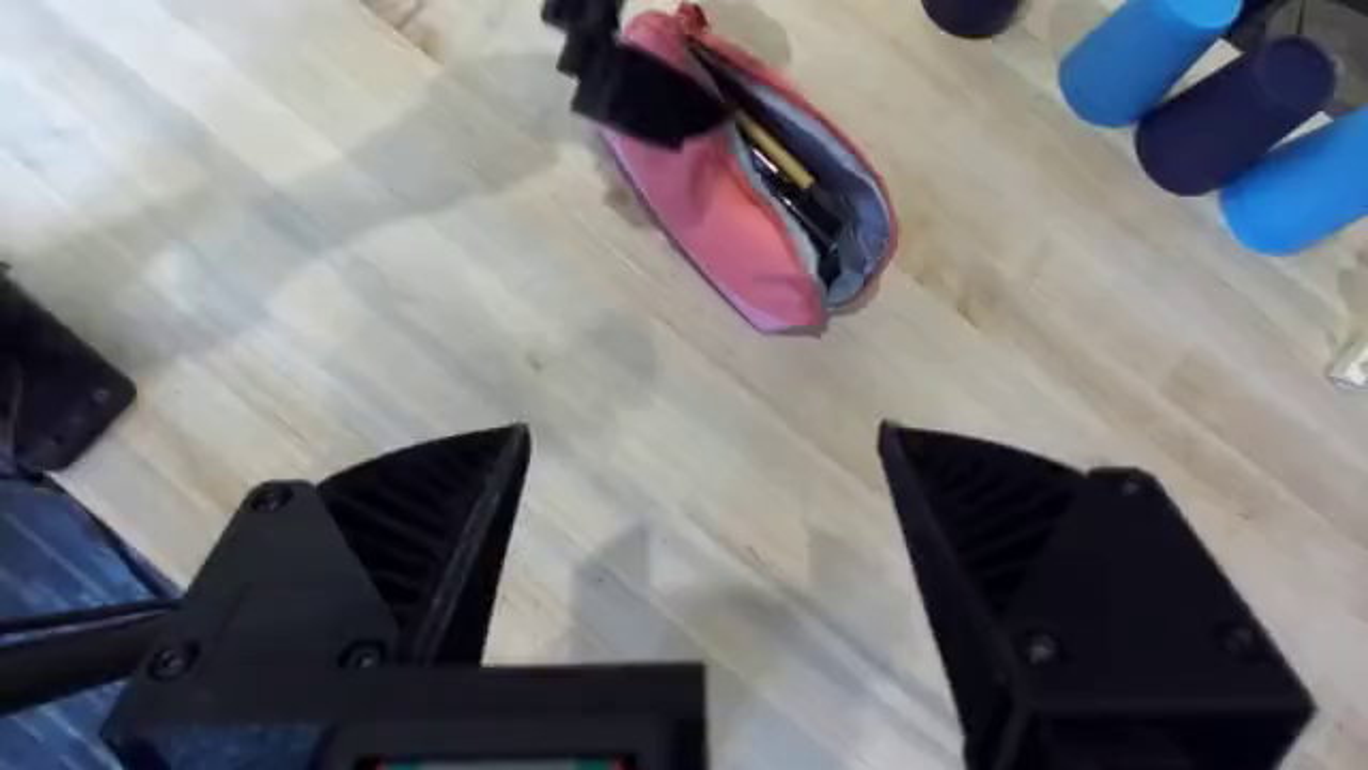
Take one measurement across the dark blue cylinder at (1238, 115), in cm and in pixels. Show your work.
Physical size ≈ 6.1 cm
Edges: (1213, 76), (1262, 154)
Apparent size = √((1262 − 1213)² + (154 − 76)²) = 92 px
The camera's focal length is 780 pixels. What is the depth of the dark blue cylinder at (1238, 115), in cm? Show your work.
Depth = focal length × physical size / apparent size = 780 × 6.1 / 92 = 51.7 cm
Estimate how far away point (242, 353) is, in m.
0.50
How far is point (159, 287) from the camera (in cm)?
50.5
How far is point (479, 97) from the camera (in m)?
0.55
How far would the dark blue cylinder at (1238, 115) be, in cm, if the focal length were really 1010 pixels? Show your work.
Depth = focal length × physical size / apparent size = 1010 × 6.1 / 92 = 67.0 cm
